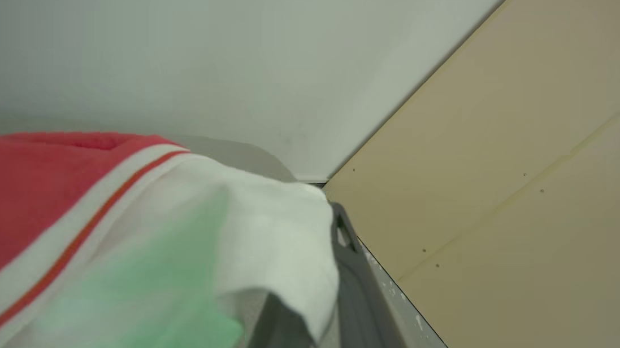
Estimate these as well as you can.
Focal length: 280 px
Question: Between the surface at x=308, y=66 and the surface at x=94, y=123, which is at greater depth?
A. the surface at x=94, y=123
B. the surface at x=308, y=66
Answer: B

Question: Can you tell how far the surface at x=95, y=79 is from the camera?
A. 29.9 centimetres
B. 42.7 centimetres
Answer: B

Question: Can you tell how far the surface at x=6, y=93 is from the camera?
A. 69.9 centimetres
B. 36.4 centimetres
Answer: B

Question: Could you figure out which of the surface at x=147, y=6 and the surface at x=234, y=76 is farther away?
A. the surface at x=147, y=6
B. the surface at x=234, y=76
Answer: B

